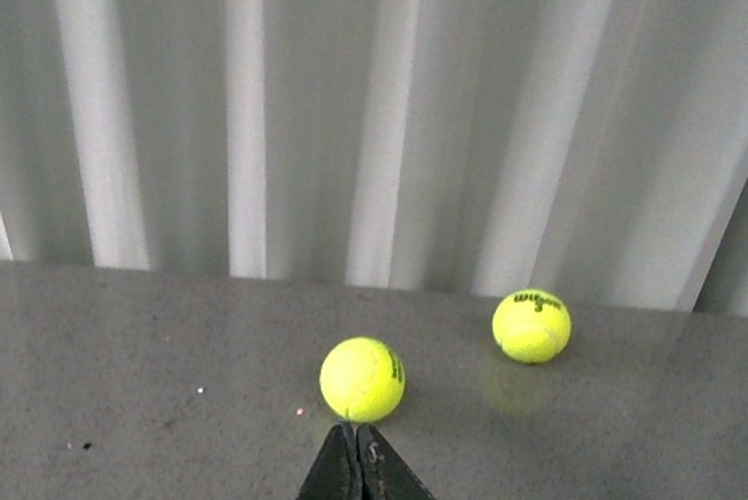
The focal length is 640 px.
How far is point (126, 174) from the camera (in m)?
0.67
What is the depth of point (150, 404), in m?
0.53
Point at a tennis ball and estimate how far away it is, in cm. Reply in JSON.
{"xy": [361, 373], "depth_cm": 49.2}
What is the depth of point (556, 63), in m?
0.58
